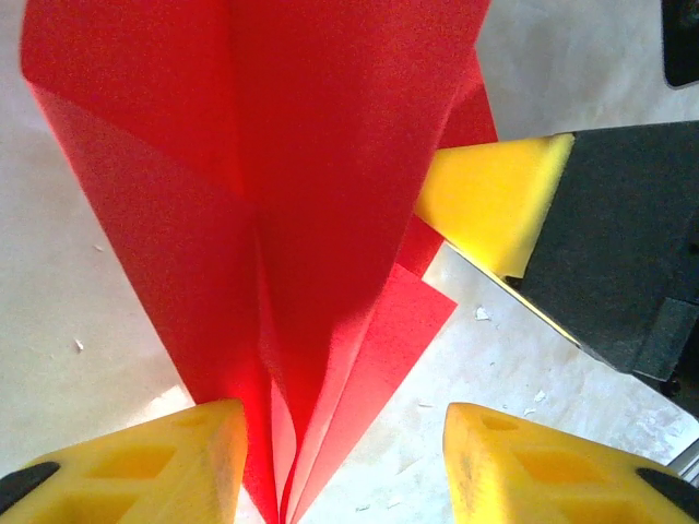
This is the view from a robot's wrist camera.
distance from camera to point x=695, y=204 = 8.9cm.
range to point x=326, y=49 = 8.2cm.
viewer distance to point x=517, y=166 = 9.5cm.
